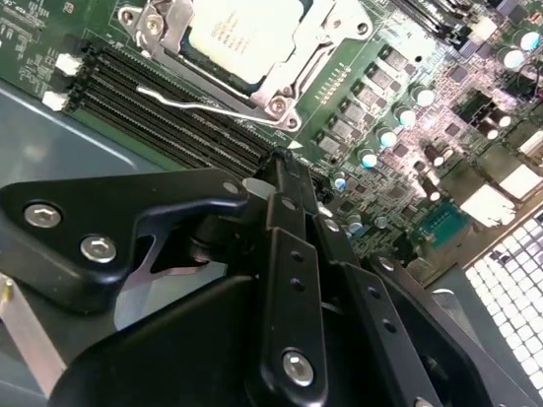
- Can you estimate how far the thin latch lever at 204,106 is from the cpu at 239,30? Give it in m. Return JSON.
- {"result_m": 0.043}
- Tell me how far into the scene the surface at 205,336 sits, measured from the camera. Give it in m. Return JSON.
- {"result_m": 0.071}
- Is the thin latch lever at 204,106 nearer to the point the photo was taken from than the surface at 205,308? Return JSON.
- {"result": false}
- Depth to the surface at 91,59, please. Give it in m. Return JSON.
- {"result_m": 0.179}
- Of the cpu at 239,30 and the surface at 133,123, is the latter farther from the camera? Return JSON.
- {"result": true}
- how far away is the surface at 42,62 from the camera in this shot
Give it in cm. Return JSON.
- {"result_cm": 19.1}
